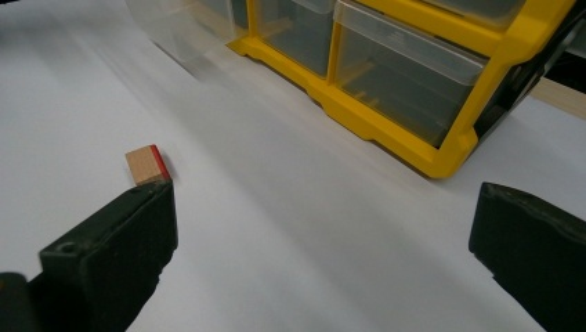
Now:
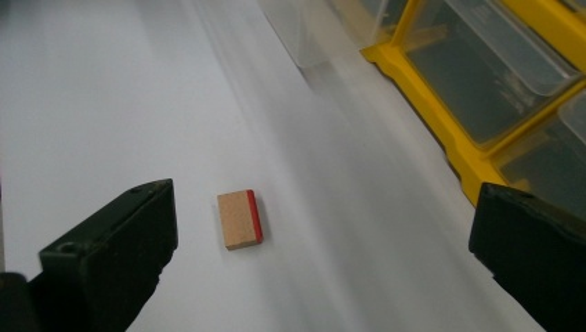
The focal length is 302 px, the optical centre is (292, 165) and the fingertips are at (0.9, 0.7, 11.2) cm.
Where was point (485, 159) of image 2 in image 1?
[330, 84]
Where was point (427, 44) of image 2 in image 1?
[278, 32]
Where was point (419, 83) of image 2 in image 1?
[276, 54]
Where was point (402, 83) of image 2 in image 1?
[266, 58]
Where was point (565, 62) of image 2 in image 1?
out of view
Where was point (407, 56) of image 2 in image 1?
[264, 40]
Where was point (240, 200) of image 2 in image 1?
[145, 152]
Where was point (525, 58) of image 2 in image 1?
out of view
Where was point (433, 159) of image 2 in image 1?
[301, 102]
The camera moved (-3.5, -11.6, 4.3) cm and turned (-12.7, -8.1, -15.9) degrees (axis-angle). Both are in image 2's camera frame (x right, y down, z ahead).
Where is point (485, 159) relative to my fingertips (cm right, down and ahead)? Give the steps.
Match in image 1: (330, 84)
Lens distortion: small
With the camera's turn undone = (330, 84) rotated by (12.7, 8.1, 15.9) degrees = (413, 25)
Parallax in y = 25 - 159 = -134 px
Pixels from centre = 25 - 165 = -140 px
Depth = (focal length * move down - pixels from centre * move ahead) / parallax = (302 * (-11.6) - (-140) * 4.3) / (-134) = (-3503.2 - (-602)) / (-134) = -2901.2 / (-134) = 21.7 cm
Right of the camera ≈ 14.1 cm
Down from the camera ≈ -0.4 cm
Offset = (right, down, depth) - fingertips = (14.1, -0.4, 21.7) - (0.9, 0.7, 11.2) = (13.2, -1.1, 10.5) cm
Would closing now pinch that exact spot? no
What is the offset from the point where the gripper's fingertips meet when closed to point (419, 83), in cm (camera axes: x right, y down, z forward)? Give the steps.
Match in image 1: (276, 54)
Lens distortion: small
With the camera's turn undone = (276, 54) rotated by (12.7, 8.1, 15.9) degrees = (364, -25)
Parallax in y = -25 - 83 = -108 px
Pixels from centre = -25 - 165 = -190 px
Depth = (focal length * move down - pixels from centre * move ahead) / parallax = (302 * (-11.6) - (-190) * 4.3) / (-108) = (-3503.2 - (-817)) / (-108) = -2686.2 / (-108) = 24.9 cm
Right of the camera = (x - centre x) * depth / focal length = (419 - 292) * 24.9 / 302 = 10.5 cm
Down from the camera = (y - centre y) * depth / focal length = (83 - 165) * 24.9 / 302 = -6.8 cm
Offset = (right, down, depth) - fingertips = (10.5, -6.8, 24.9) - (0.9, 0.7, 11.2) = (9.6, -7.5, 13.7) cm
Would closing now pinch that exact spot? no
